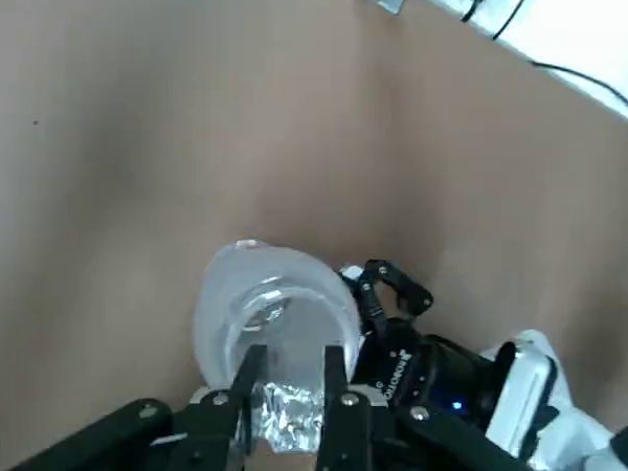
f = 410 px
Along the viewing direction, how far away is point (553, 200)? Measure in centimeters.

Close to 50.5 centimeters.

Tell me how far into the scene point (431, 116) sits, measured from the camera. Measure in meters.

Somewhere near 0.461 meters.

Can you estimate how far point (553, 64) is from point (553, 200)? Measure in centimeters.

It comes to 17.1 centimeters.

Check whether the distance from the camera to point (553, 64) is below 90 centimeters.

Yes.

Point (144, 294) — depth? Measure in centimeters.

About 38.8 centimeters.

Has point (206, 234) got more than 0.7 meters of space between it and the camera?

No.

